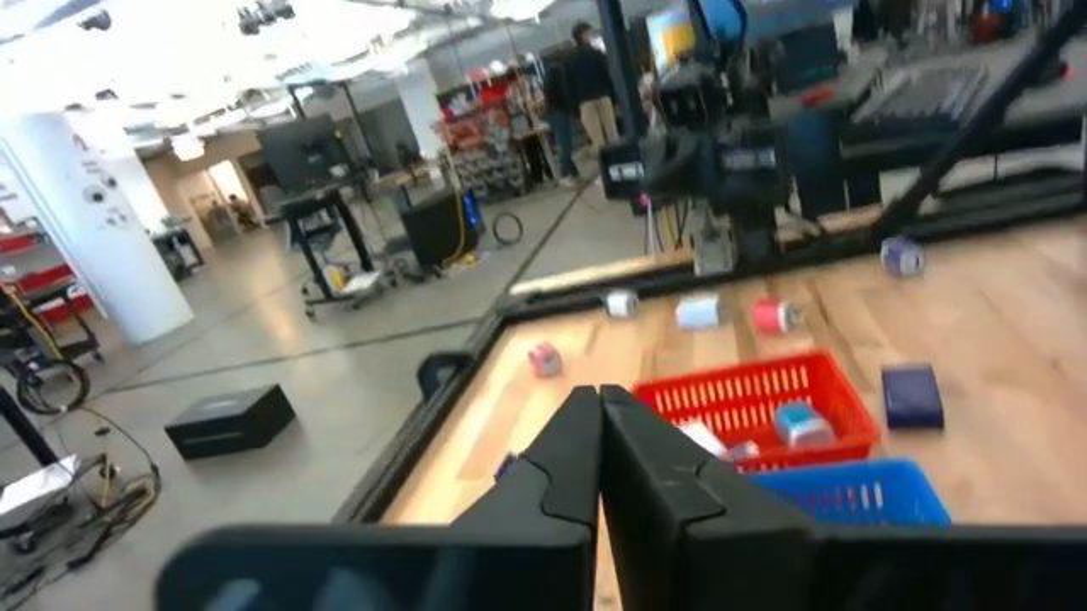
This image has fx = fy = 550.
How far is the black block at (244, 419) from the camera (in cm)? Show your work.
Actual size: about 61.4 cm
Edge pixels: (169, 434), (293, 411)
Size in pixels = sqrt((293 - 169)^2 + (434 - 411)^2) = 126 px
Distance = focal length * actual size / size in pixels = 550 * 61.4 / 126 = 268.0 cm
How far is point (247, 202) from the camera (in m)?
5.317
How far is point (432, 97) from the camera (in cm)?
505.9
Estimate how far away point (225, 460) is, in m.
2.609
